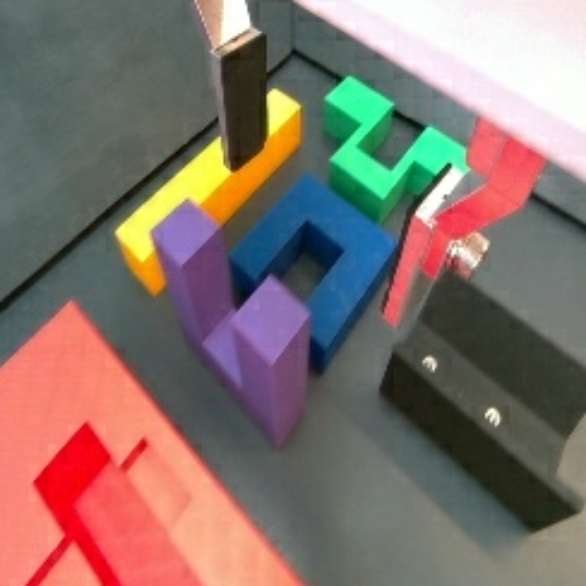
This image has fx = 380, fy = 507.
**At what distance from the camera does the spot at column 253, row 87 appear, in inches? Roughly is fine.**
roughly 5 inches

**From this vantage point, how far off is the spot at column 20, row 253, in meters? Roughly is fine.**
roughly 0.31 meters

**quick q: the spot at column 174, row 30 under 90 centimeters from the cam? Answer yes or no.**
yes

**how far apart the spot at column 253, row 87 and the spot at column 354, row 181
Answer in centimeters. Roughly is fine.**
roughly 22 centimeters

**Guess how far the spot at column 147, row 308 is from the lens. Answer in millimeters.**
roughly 316 millimeters

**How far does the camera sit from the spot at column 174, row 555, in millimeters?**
roughly 228 millimeters

